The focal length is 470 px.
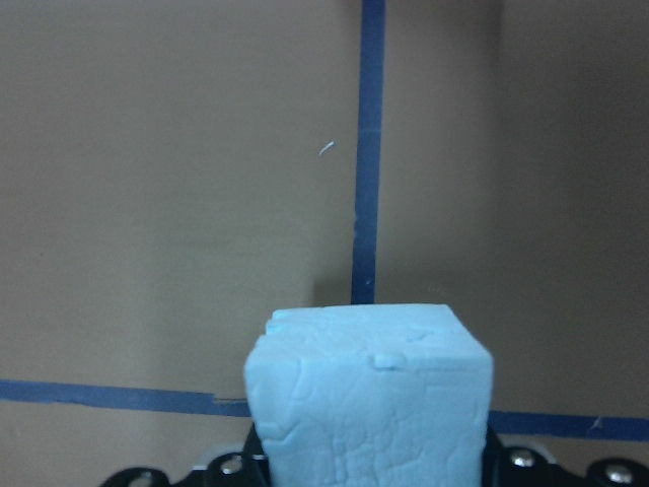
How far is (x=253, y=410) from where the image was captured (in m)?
0.12

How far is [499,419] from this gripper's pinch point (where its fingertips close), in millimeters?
76

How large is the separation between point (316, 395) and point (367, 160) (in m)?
0.11

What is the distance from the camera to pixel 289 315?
152 millimetres

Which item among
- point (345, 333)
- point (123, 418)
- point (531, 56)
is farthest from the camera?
point (123, 418)

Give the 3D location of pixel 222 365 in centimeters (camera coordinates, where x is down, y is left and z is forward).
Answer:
(5.4, 4.7, 21.0)

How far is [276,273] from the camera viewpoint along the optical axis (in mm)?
206

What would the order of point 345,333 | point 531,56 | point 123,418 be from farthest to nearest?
1. point 123,418
2. point 531,56
3. point 345,333

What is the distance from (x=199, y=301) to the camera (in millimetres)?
209

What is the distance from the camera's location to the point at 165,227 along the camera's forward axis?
0.684ft

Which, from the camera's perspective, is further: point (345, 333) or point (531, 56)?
point (531, 56)

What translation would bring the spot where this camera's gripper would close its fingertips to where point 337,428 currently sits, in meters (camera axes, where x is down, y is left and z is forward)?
(-0.011, 0.010, -0.041)

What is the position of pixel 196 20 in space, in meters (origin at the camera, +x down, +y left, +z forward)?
(-0.097, 0.056, 0.202)

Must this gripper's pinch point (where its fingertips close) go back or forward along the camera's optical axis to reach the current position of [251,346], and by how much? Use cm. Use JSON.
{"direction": "forward", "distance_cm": 4.8}

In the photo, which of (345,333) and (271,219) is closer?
(345,333)

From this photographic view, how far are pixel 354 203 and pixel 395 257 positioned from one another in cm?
2.9

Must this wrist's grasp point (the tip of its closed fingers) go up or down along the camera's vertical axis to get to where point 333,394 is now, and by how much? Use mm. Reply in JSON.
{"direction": "up", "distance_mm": 20}

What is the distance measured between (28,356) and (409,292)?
0.18 metres

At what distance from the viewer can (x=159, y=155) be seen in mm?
207

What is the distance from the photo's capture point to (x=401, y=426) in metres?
0.12

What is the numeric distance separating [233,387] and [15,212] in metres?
0.13

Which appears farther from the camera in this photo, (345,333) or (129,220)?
(129,220)

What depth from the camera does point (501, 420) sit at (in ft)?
0.66

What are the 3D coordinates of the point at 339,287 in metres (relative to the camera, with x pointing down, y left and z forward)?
(0.018, -0.005, 0.204)

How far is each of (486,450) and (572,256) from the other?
111 mm

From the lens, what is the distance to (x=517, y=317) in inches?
7.83

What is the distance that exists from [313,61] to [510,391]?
0.536 feet
